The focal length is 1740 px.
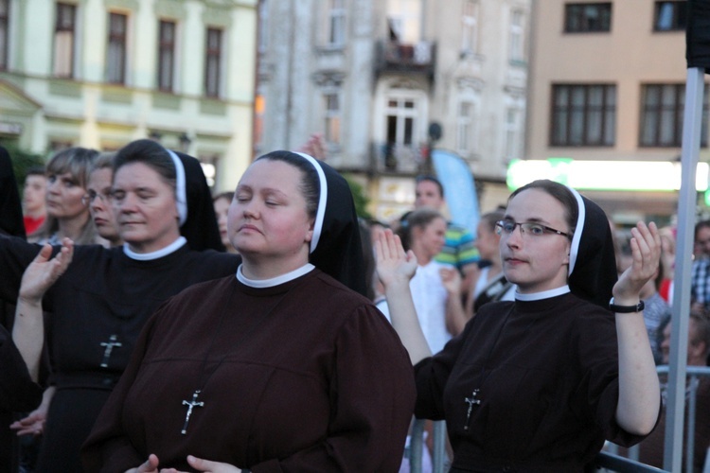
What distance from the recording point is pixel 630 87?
53.9 metres

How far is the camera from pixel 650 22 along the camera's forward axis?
52672 mm

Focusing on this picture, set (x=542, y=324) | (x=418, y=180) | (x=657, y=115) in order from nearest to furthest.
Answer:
1. (x=542, y=324)
2. (x=418, y=180)
3. (x=657, y=115)

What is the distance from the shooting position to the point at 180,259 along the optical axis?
6747 millimetres

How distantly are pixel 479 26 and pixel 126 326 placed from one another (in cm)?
5454

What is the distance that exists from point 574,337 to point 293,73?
54786 millimetres

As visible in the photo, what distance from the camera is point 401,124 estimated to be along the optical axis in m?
58.7

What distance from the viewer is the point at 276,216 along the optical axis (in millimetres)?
5143

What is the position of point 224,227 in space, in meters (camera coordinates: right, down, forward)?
(-0.87, -0.06, 11.59)

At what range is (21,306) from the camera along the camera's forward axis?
6.63 metres

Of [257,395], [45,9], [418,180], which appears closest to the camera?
[257,395]

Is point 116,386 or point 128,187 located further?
point 128,187

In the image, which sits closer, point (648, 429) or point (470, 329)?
point (648, 429)

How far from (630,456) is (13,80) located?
3805cm

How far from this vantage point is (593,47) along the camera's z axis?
5415cm

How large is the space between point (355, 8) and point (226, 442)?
178 ft

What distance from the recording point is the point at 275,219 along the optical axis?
514 centimetres

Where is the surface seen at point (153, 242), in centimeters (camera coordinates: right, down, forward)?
(-78, 2, 670)

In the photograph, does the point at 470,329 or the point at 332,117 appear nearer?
the point at 470,329

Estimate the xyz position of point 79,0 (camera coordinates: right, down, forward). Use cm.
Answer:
(-738, -633, 4654)

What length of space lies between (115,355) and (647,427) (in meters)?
2.20

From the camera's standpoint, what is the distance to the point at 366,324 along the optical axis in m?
5.02

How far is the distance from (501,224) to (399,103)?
5314 cm
